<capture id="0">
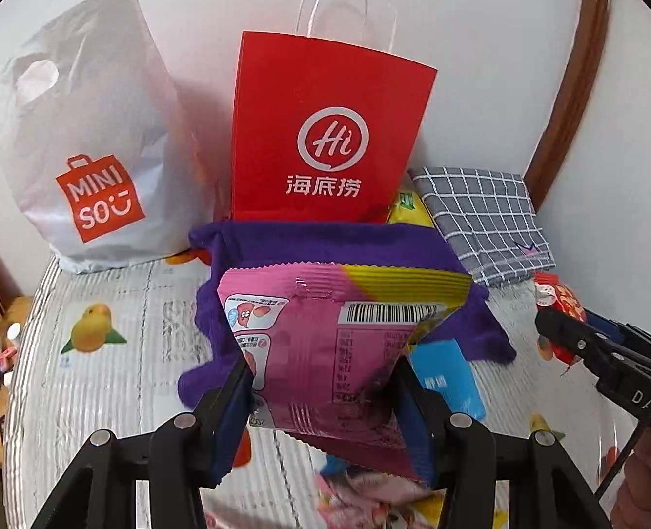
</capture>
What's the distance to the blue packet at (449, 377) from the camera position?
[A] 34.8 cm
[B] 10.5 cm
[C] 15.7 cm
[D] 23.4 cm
D
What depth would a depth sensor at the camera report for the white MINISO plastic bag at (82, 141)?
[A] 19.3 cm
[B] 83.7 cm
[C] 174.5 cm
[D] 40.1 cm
A
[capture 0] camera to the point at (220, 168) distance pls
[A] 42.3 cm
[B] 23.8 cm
A
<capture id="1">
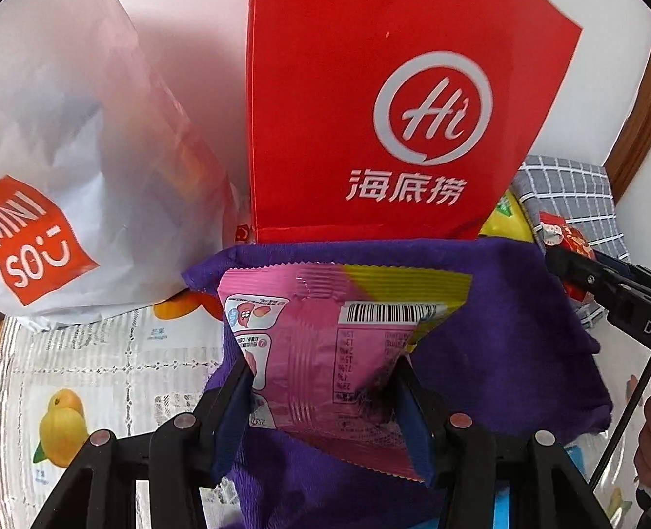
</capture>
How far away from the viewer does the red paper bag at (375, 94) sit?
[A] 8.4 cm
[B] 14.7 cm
B
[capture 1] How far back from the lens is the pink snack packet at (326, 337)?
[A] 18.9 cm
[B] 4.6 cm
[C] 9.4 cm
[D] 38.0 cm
C
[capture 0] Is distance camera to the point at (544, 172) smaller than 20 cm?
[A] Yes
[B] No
B
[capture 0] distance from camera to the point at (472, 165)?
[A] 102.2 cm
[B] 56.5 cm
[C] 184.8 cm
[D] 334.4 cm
B
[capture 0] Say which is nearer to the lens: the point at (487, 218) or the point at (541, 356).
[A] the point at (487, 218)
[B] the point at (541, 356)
B
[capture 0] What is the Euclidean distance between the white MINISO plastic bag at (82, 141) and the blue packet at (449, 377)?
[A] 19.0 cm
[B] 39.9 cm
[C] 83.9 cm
B
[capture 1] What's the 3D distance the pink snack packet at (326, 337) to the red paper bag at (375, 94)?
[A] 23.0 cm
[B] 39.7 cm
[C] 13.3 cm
C
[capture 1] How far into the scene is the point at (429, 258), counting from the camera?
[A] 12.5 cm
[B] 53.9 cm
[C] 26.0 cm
C
